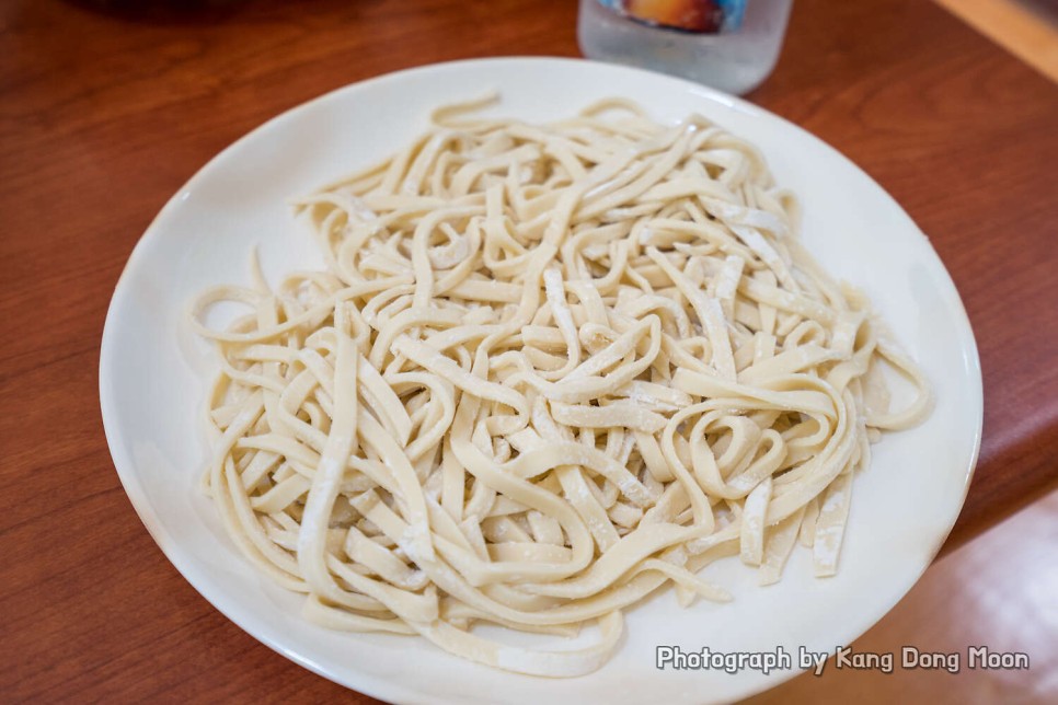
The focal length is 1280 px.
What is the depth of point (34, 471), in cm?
36.5
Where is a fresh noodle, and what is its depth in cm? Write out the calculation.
Location: (543, 383)
Opposite edges: (215, 449), (877, 323)
Span in pixels = √((877 - 215)² + (449 - 323)²) = 674 px
True span ≈ 19.5 cm
Depth = focal length × true span / span in pixels = 1280 × 19.5 / 674 = 37.0 cm
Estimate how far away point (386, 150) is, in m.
0.450
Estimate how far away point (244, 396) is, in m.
0.377
